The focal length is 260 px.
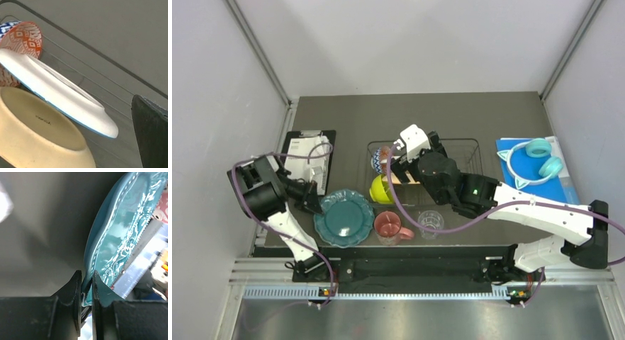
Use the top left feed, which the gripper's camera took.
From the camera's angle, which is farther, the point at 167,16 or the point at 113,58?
the point at 167,16

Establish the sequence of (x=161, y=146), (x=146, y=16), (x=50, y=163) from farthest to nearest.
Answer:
(x=146, y=16) > (x=50, y=163) > (x=161, y=146)

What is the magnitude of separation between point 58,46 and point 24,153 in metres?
0.30

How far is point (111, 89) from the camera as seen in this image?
52.0 cm

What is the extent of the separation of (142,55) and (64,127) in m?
0.30

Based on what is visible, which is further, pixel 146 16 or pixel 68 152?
pixel 146 16

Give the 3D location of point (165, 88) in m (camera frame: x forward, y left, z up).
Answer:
(0.563, -0.173, -0.009)

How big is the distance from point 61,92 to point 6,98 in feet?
0.25

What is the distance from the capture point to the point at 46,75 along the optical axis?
294mm

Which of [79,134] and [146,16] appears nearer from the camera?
[79,134]

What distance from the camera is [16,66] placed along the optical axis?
0.928 feet

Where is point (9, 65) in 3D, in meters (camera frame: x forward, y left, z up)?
(0.284, 0.084, 0.021)

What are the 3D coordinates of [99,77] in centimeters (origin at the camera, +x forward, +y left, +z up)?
(52.1, -3.1, 1.4)

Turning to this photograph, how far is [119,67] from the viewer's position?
0.54 metres

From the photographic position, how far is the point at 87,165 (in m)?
0.32

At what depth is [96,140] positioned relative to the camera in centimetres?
47.2

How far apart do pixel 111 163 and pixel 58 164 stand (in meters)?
0.21

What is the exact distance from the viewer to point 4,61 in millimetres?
289

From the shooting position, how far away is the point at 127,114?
510 mm

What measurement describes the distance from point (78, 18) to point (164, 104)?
25.8cm

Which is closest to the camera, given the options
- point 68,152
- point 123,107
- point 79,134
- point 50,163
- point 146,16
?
point 50,163

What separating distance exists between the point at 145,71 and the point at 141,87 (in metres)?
0.04

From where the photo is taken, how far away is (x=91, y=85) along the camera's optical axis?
50.9 cm
